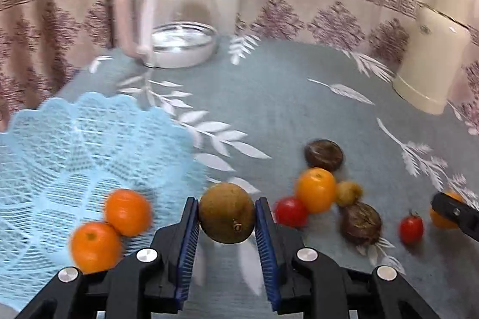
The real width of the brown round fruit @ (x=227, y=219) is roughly 2.5 centimeters.
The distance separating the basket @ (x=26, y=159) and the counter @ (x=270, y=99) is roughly 30.8 centimeters.
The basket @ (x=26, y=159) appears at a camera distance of 20.6 centimeters.
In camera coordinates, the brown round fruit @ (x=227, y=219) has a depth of 10.9 centimeters.
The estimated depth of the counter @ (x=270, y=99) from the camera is 35.5 centimeters.
